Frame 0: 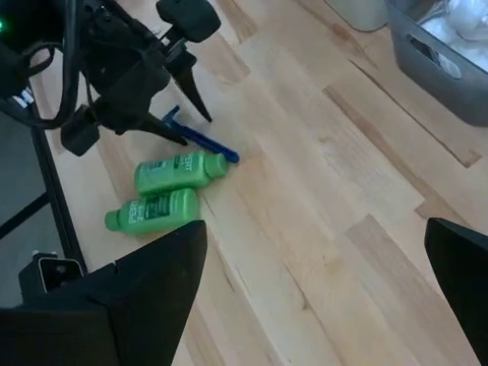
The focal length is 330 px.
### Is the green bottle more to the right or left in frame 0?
left

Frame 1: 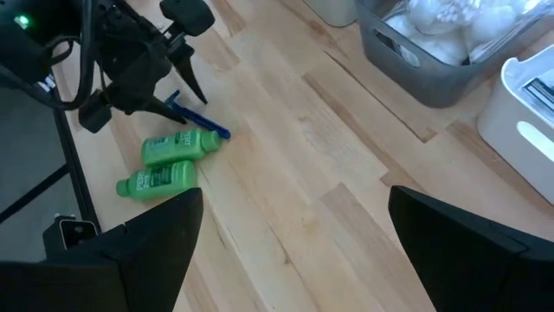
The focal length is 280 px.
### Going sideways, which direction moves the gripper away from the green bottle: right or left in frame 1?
right

